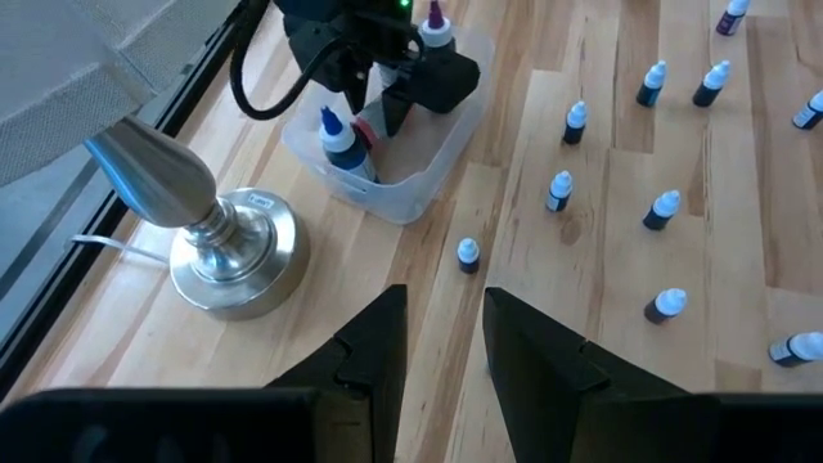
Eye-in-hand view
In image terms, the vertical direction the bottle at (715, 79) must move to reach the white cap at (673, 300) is down.
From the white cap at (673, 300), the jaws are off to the left as seen in the photo.
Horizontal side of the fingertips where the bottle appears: right
